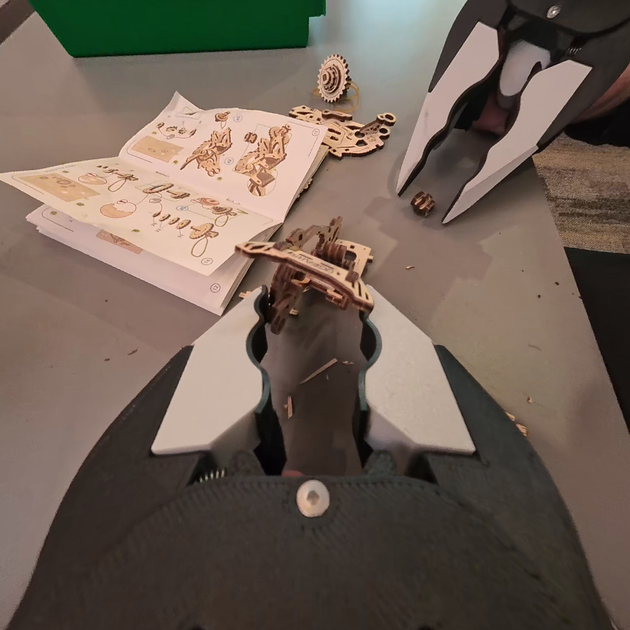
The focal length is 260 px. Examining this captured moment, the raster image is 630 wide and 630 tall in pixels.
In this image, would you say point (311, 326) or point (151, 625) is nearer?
point (151, 625)

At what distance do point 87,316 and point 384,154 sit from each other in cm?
26.5

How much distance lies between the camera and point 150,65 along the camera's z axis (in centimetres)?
28.8

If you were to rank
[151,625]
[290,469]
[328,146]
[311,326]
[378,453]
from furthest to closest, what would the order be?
[328,146]
[311,326]
[290,469]
[378,453]
[151,625]

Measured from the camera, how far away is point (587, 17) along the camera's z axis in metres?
0.14

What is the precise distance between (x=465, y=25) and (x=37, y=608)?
293 mm

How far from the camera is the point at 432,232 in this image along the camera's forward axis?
204 millimetres

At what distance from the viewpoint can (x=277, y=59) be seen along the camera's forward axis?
294 mm

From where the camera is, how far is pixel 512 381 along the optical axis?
0.16 meters

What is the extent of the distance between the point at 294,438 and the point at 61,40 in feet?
1.51

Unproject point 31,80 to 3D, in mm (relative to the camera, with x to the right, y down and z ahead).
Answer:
(-297, -245, 276)

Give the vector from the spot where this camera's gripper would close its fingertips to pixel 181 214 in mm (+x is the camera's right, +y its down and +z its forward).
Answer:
(-92, -53, 29)

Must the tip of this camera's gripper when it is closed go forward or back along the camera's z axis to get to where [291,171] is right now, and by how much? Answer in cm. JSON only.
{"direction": "forward", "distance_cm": 6.0}

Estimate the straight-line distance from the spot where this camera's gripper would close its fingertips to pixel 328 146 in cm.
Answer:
16.0

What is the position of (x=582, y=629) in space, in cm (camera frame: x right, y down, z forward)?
(3.9, 4.6, 3.8)

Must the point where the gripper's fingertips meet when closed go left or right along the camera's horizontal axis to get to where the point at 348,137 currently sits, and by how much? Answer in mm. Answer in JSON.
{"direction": "right", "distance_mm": 31}

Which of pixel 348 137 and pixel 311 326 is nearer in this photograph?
pixel 311 326

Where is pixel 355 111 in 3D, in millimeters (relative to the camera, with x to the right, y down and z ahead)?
(40, -200, 260)

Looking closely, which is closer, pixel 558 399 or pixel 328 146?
pixel 558 399

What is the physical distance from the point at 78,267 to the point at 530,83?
0.32 m

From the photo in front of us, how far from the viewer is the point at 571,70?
15.1 cm

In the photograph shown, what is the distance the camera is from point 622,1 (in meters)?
0.14

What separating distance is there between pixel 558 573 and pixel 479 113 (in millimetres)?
283

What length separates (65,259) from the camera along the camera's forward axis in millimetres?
193

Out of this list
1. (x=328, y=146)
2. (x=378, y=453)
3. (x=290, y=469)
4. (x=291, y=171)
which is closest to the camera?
(x=378, y=453)

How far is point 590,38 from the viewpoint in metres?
0.15

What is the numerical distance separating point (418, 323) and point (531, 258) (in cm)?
10.5
